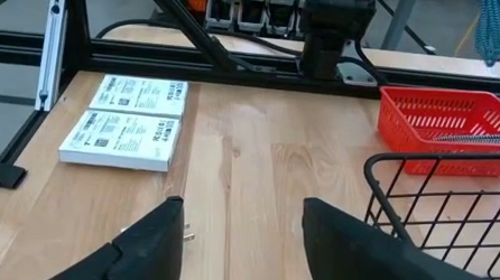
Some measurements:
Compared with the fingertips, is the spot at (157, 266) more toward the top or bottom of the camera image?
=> bottom
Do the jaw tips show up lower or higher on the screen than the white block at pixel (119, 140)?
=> lower
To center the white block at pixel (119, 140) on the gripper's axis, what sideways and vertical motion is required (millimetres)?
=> left: 104 millimetres; down: 72 millimetres
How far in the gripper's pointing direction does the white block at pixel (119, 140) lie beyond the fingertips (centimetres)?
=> 27.5 centimetres
